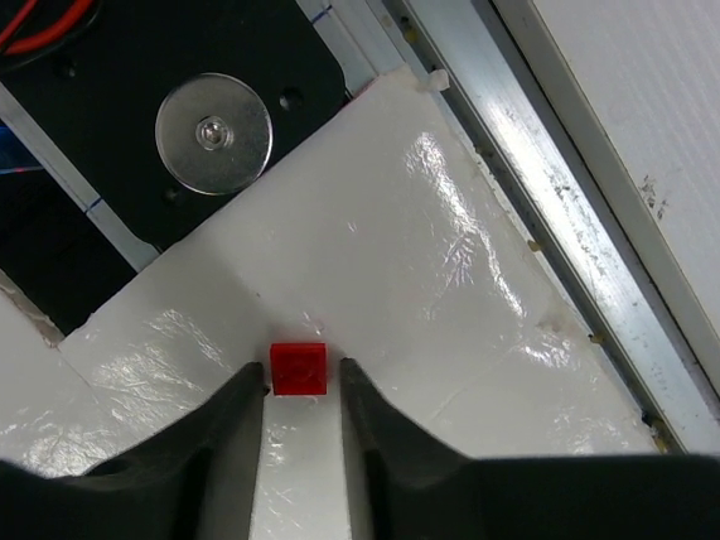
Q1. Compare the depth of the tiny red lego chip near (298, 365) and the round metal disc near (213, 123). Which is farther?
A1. The tiny red lego chip.

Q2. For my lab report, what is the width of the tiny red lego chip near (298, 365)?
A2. 16 mm.

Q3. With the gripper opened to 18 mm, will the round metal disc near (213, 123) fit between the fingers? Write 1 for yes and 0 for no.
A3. 0

